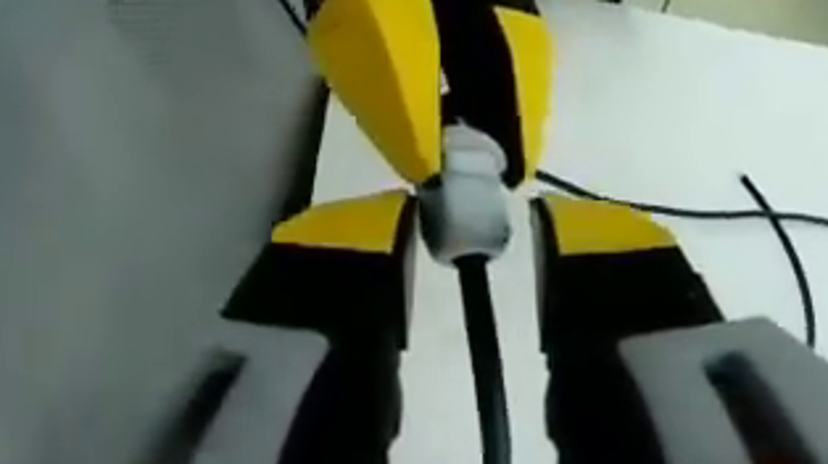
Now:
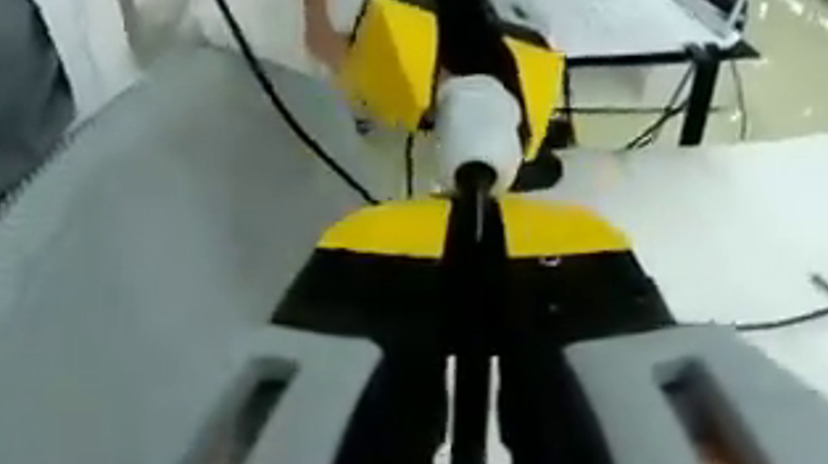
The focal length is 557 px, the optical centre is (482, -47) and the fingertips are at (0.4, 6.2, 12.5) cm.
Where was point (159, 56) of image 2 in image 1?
out of view
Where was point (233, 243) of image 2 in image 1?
[154, 65]
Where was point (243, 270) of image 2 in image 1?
[167, 96]
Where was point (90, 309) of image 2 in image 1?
out of view
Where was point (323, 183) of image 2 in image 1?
out of view
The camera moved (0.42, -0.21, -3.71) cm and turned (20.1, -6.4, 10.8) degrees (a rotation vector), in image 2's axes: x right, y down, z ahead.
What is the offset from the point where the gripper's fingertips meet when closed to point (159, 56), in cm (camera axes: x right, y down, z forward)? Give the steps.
Match in image 1: out of view, so can't triangulate
Estimated depth ≈ 27.4 cm
Right of the camera ≈ -18.3 cm
Down from the camera ≈ 5.9 cm
From the fingertips = (right, down, depth) - fingertips = (-18.3, 5.9, 27.4) - (0.4, 6.2, 12.5) = (-18.7, -0.3, 14.9) cm
Between the fingers? no
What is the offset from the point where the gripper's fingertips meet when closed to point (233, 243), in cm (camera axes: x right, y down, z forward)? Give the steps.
Match in image 1: (154, 65)
Lens distortion: too large to triangulate
Estimated depth ≈ 23.2 cm
Right of the camera ≈ -12.5 cm
Down from the camera ≈ 14.6 cm
From the fingertips = (right, down, depth) - fingertips = (-12.5, 14.6, 23.2) - (0.4, 6.2, 12.5) = (-12.9, 8.4, 10.7) cm
Between the fingers? no
